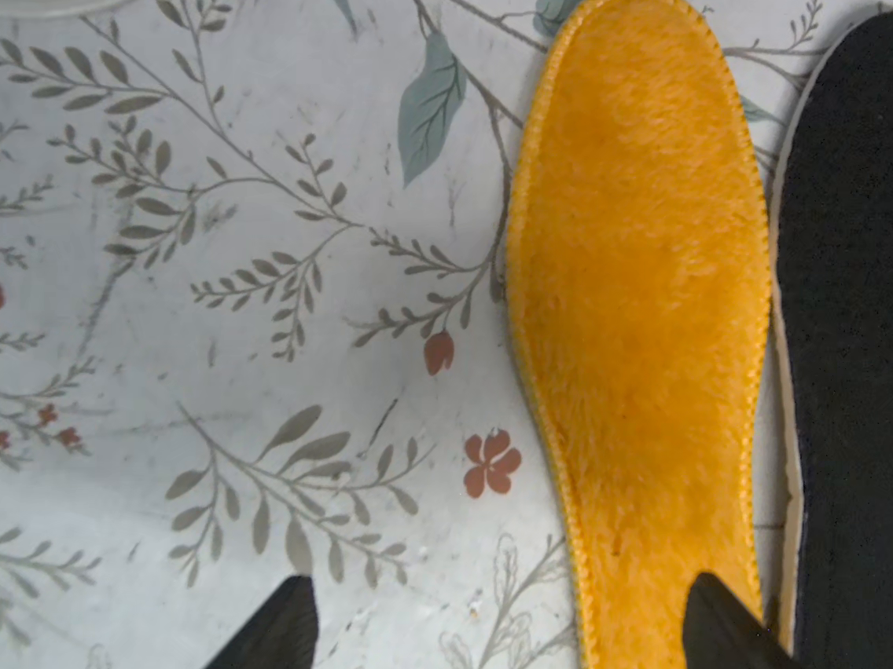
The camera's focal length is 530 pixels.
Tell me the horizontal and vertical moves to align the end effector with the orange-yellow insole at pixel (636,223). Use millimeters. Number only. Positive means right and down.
(39, -39)
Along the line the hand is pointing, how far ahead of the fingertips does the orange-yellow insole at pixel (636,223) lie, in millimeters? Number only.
81
